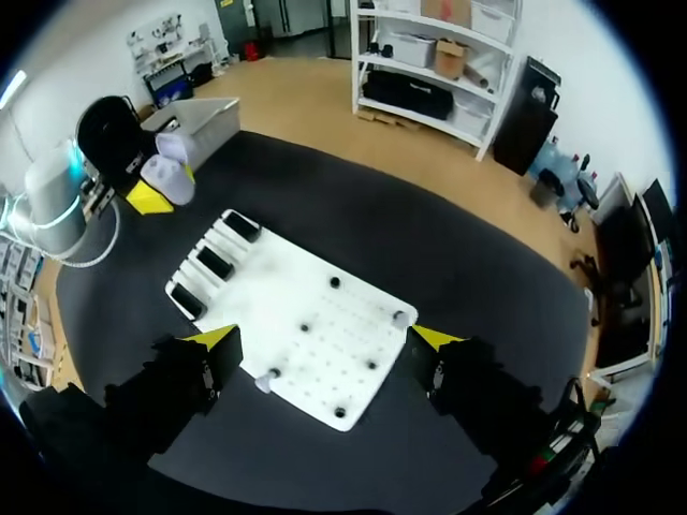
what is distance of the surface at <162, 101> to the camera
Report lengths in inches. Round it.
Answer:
About 85 in from the camera.
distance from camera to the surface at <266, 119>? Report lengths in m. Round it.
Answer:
Estimated at 1.78 m.
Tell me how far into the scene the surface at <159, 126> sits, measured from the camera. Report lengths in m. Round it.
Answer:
0.46 m, roughly.
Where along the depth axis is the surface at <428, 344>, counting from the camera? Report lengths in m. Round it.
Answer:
Maybe 0.08 m.
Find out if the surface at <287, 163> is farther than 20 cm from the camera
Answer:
yes
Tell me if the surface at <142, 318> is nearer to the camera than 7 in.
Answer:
no
